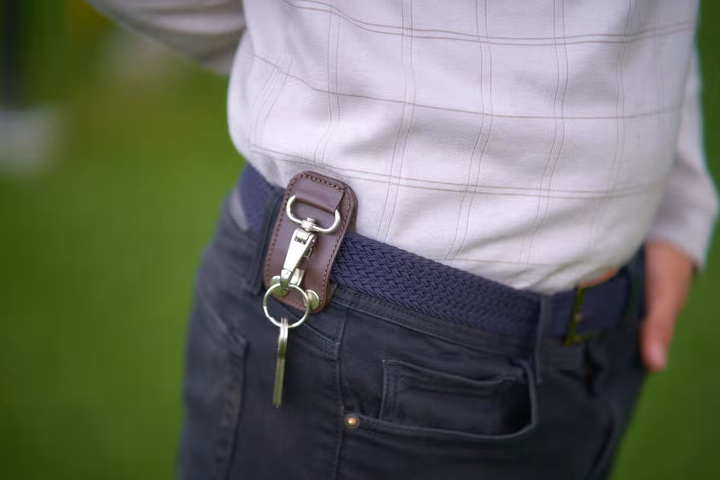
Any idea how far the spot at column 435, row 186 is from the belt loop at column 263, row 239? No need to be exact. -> 11cm
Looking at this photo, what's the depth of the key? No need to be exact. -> 62cm
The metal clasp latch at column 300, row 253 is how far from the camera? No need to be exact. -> 60cm
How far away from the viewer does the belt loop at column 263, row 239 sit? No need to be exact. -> 63cm
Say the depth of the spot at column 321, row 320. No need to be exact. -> 62cm
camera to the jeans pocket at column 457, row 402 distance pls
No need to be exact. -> 62cm
